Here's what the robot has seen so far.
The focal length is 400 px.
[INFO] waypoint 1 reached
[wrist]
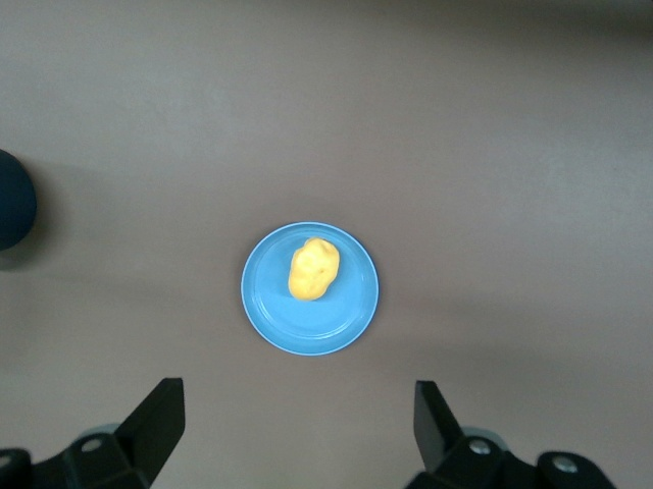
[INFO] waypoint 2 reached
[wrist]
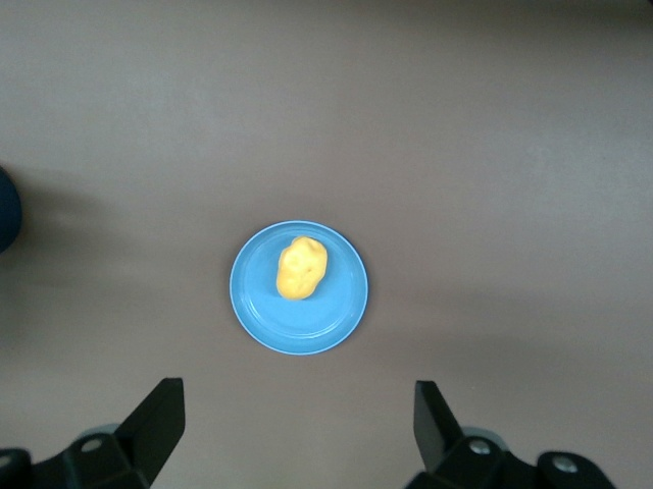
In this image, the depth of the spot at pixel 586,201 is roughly 56.5 cm.
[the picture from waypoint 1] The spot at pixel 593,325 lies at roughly 59.6 cm from the camera.
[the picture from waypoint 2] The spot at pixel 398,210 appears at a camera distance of 57.4 cm.
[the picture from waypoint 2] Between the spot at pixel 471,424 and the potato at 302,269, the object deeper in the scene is the spot at pixel 471,424.
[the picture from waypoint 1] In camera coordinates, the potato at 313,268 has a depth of 53.8 cm.
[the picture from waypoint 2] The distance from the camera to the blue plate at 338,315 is 59.4 cm.
